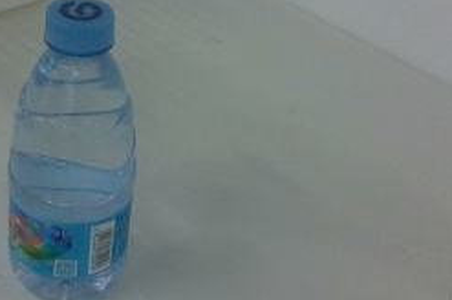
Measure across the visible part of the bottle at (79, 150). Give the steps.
True size ~ 5.8 cm
Opposite edges: (11, 150), (134, 150)
Apparent size = 134 - 11 = 123 px
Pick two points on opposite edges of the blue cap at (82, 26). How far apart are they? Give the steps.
True size ~ 3.0 cm
Opposite edges: (46, 26), (114, 26)
Apparent size = 114 - 46 = 68 px
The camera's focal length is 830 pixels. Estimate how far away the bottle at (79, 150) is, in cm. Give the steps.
Depth = focal length * true size / apparent size = 830 * 5.8 / 123 = 39.1 cm
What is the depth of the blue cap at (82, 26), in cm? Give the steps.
Depth = focal length * true size / apparent size = 830 * 3.0 / 68 = 36.6 cm
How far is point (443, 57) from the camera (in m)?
0.702
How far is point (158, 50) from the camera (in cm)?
68.6
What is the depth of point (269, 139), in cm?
59.8
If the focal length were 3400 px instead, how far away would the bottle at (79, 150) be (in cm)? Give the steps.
Depth = focal length * true size / apparent size = 3400 * 5.8 / 123 = 160.3 cm
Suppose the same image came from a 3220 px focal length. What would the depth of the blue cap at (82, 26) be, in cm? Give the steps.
Depth = focal length * true size / apparent size = 3220 * 3.0 / 68 = 142.1 cm
